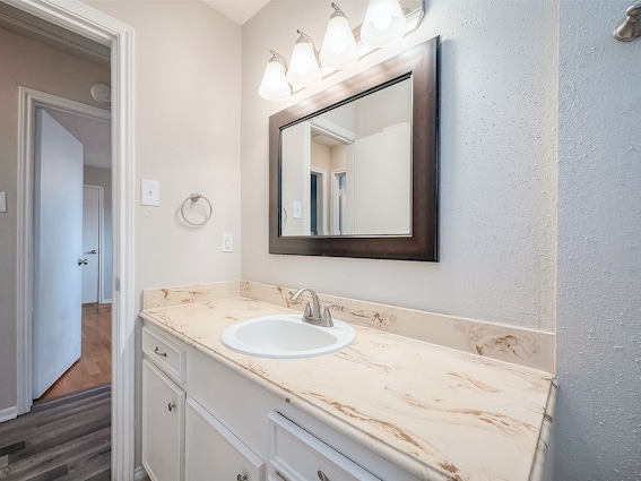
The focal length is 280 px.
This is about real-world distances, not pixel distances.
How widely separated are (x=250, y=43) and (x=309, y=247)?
4.07 feet

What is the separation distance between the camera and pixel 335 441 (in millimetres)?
505

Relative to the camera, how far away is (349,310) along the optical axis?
1.08 meters

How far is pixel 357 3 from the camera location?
1.07m

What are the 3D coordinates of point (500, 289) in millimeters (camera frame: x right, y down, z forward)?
(492, 134, 767)

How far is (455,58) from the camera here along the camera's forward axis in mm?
853

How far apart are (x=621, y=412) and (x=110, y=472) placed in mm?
1913

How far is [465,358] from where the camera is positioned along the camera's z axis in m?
0.78

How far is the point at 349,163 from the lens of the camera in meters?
1.12

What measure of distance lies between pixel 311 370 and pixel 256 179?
1133mm

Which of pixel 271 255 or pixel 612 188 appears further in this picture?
pixel 271 255

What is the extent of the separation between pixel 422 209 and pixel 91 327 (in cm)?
418

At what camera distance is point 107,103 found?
1.91m

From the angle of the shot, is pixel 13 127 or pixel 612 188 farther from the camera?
pixel 13 127

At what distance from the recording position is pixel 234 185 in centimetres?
160

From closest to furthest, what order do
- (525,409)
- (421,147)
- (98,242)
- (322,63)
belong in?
(525,409), (421,147), (322,63), (98,242)

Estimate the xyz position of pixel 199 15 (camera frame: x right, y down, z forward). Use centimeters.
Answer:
(-64, -118, 143)

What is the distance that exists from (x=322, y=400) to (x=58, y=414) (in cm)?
212

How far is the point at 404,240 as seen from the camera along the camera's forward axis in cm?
94

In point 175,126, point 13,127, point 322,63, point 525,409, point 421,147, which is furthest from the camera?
point 13,127

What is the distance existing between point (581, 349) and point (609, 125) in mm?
481

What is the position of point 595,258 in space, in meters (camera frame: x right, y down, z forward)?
(0.59, 0.04, 0.60)

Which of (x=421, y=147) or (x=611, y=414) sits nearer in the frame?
(x=611, y=414)
